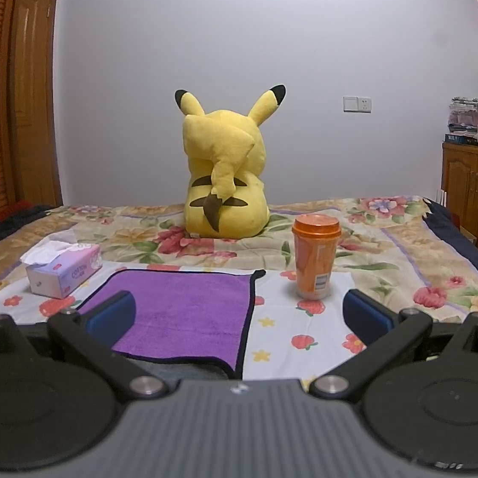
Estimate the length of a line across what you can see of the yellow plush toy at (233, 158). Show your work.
Actual size ≈ 35.6 cm
Endpoints: (231, 111), (237, 239)
Size in the image = √((237 − 231)² + (239 − 111)²) = 128 px
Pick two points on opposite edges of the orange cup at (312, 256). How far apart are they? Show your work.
Actual size ≈ 6.6 cm
Endpoints: (295, 257), (335, 255)
Size in the image = √((335 − 295)² + (257 − 255)²) = 40 px
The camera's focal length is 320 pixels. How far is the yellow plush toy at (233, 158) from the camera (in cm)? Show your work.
Distance from the camera = focal length × actual size ÷ size in the image = 320 × 35.6 ÷ 128 = 89.0 cm
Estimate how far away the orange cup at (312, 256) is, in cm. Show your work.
Distance from the camera = focal length × actual size ÷ size in the image = 320 × 6.6 ÷ 40 = 52.8 cm
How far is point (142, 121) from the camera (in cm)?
182.5
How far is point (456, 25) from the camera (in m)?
1.395
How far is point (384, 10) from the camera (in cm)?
147.1
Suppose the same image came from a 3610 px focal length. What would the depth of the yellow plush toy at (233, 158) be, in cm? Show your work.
Distance from the camera = focal length × actual size ÷ size in the image = 3610 × 35.6 ÷ 128 = 1004.0 cm
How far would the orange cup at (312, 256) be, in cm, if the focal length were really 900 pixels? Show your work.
Distance from the camera = focal length × actual size ÷ size in the image = 900 × 6.6 ÷ 40 = 148.5 cm
